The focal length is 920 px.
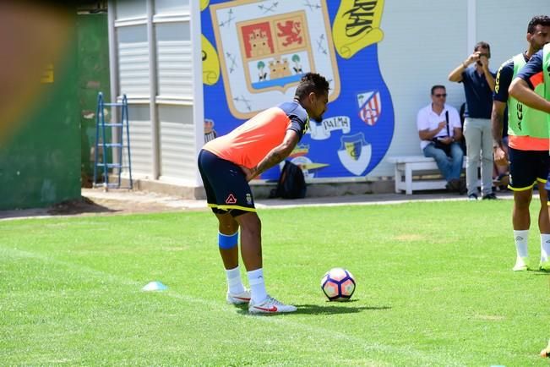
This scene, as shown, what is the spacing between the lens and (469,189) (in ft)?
57.4

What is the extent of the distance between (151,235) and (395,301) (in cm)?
638

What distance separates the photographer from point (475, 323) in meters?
6.55

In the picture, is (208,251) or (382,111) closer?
(208,251)

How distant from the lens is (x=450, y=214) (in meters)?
15.2

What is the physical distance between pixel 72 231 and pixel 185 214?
2492 mm

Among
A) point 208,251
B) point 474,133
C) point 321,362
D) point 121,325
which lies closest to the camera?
point 321,362

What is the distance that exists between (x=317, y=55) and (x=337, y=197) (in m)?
2.92

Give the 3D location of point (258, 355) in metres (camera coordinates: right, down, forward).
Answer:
(-0.10, 1.02, 5.49)

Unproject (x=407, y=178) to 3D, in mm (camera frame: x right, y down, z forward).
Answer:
(2702, -95, 18766)

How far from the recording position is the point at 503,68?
9203mm

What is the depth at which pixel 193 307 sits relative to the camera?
7.54m

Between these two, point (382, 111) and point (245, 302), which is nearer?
point (245, 302)

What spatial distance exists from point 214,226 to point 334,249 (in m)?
3.27

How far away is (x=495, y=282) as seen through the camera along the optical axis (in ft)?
28.4

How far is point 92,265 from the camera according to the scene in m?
10.5

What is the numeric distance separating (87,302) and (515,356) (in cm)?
391

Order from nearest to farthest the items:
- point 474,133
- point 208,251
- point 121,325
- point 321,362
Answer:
point 321,362 → point 121,325 → point 208,251 → point 474,133

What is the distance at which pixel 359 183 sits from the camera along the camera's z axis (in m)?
19.2

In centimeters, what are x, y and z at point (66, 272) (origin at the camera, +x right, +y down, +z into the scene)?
(-222, 95, 980)

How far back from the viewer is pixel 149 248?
12062 mm

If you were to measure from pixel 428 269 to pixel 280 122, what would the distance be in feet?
10.1

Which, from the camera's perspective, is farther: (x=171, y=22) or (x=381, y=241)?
(x=171, y=22)
